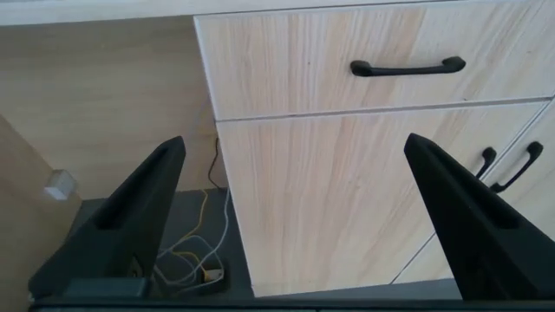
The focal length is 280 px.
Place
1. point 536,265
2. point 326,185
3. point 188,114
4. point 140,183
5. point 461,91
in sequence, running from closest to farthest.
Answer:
point 536,265 → point 140,183 → point 461,91 → point 326,185 → point 188,114

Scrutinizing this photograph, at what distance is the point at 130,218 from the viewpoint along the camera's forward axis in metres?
0.077

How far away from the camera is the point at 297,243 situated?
2.200 ft

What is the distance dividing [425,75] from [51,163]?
1199 mm

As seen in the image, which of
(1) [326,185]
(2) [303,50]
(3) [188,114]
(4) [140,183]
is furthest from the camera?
(3) [188,114]

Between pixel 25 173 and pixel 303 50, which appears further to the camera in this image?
pixel 25 173

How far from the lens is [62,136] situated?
3.000 feet

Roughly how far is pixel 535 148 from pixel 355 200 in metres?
0.317

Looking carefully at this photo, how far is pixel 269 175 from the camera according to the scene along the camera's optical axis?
18.28 inches

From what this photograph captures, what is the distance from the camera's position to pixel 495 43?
319mm

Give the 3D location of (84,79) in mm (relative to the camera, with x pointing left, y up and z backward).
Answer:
(526, 214, -765)

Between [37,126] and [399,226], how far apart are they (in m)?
1.093

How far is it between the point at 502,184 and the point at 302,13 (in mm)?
584

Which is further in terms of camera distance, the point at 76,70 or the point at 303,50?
the point at 76,70

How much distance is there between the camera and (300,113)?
1.191 feet

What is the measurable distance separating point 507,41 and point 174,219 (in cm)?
111.0

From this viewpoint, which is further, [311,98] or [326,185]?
[326,185]

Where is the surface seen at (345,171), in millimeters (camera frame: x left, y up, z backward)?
(-116, -24, -479)

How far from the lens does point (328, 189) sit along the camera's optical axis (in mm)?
521

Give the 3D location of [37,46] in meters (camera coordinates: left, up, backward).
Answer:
(0.588, 0.274, -0.687)

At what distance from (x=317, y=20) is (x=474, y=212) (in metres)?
0.241

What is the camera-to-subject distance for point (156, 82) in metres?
0.794

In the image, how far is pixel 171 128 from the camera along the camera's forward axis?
93.2 cm
